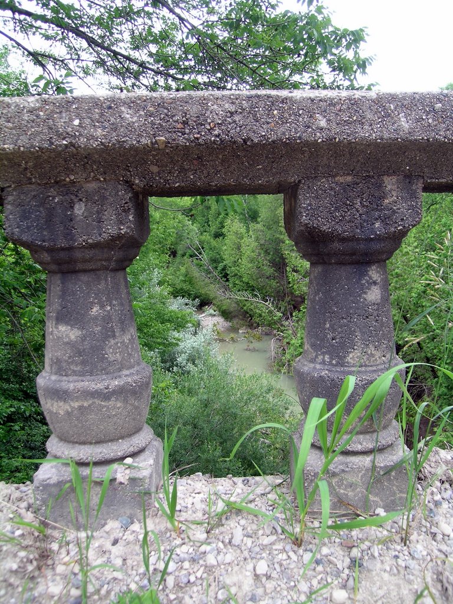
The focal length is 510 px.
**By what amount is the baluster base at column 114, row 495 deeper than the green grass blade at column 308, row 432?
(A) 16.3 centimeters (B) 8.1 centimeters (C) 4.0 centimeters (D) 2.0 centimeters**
(A)

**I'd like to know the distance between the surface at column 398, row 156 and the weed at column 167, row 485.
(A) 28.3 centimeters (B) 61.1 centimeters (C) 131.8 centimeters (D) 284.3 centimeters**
(B)

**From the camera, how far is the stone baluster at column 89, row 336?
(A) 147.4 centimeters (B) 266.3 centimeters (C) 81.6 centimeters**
(C)

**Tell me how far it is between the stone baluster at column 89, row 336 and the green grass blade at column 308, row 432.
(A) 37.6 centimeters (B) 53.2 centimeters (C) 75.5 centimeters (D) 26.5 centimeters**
(A)

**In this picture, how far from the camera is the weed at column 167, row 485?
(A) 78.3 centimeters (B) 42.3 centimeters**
(A)

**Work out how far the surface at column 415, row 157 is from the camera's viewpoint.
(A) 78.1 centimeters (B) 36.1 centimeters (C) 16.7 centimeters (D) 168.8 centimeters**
(A)

